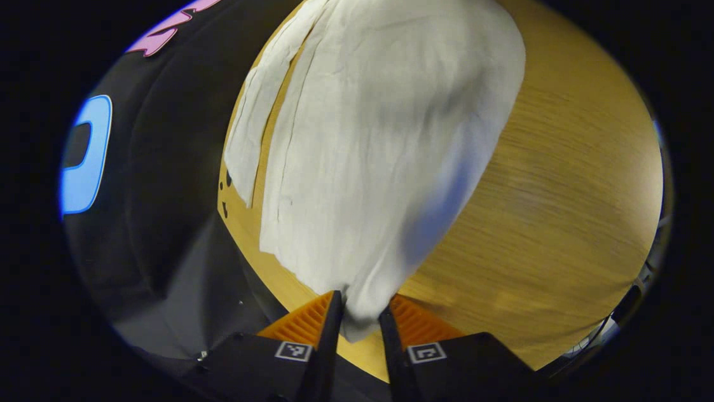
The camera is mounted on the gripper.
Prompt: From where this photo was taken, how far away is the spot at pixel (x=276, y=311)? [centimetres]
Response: 52.0

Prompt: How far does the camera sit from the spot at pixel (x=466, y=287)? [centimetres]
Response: 10.0

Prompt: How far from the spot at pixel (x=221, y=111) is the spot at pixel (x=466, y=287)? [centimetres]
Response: 63.7

